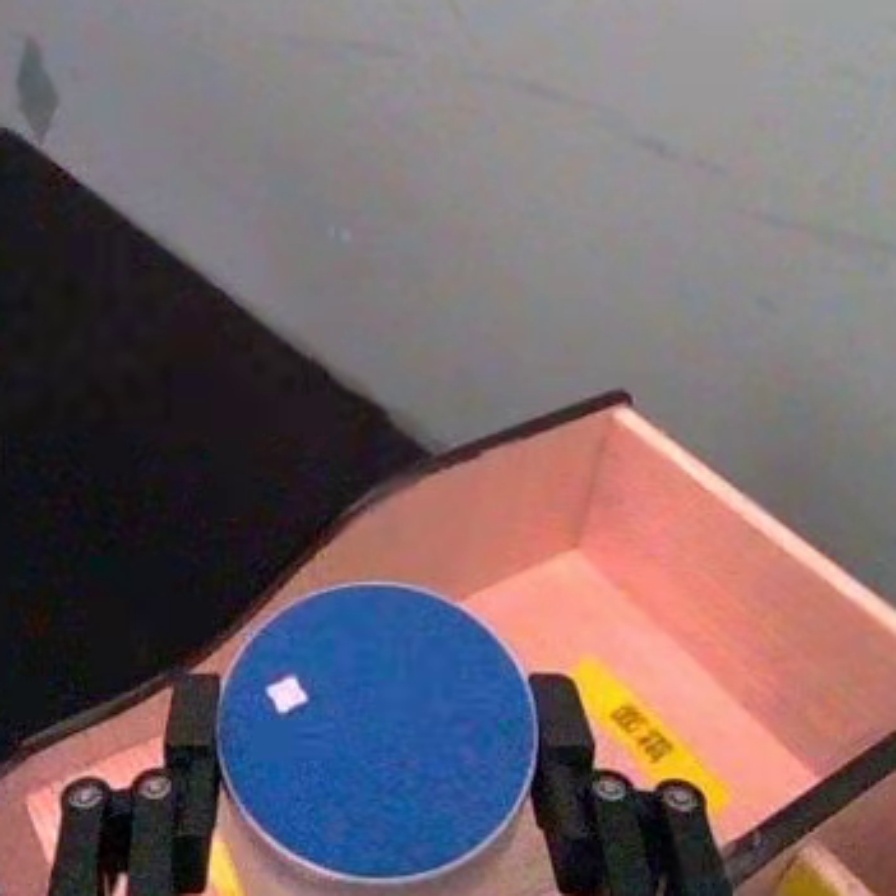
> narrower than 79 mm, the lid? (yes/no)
yes
